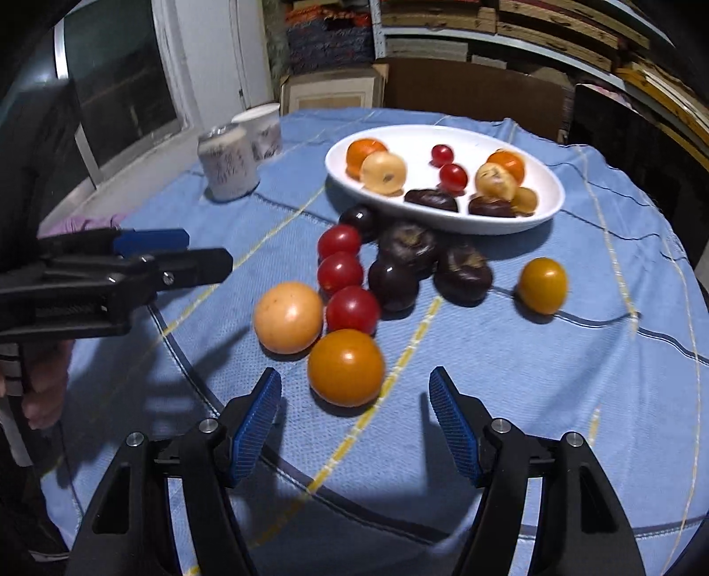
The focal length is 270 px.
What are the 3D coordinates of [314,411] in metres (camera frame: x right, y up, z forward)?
(-0.022, -0.058, 0.135)

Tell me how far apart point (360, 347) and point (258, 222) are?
19.2 cm

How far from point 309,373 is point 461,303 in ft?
0.353

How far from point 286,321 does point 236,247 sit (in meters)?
0.128

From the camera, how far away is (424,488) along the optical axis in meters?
0.104

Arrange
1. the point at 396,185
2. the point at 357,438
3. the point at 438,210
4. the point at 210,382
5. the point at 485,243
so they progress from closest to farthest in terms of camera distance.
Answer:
the point at 357,438, the point at 210,382, the point at 438,210, the point at 485,243, the point at 396,185

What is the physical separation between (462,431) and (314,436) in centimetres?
8.0

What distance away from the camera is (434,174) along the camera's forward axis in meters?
0.274

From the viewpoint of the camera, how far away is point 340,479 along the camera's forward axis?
111 millimetres

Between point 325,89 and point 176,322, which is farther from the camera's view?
point 325,89

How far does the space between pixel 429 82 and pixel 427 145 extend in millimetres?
1009

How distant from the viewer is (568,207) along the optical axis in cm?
23.9

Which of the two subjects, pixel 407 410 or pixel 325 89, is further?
pixel 325 89

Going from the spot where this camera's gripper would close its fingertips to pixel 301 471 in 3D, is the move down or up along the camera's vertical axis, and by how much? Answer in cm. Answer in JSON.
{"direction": "down", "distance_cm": 4.7}

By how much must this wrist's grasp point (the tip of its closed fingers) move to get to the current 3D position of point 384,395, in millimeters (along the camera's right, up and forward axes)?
(14, -13, 9)

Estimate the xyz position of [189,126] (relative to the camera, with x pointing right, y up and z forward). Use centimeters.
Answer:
(-84.5, 89.1, 97.9)

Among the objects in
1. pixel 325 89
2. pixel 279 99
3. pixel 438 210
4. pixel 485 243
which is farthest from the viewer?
pixel 279 99

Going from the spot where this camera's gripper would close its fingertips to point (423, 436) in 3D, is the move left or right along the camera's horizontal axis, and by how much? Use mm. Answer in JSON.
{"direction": "right", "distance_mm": 33}

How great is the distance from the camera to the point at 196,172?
14.99 inches

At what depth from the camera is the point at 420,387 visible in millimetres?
139

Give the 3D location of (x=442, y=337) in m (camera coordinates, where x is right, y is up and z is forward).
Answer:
(0.051, -0.021, 0.157)

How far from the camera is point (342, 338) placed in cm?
12.3

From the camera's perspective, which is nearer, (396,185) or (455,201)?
(455,201)

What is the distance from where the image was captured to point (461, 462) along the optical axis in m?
0.072

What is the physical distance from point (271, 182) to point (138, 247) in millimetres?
205

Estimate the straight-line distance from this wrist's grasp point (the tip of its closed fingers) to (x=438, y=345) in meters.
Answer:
0.054

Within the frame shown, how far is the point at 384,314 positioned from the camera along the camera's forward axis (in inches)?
6.70
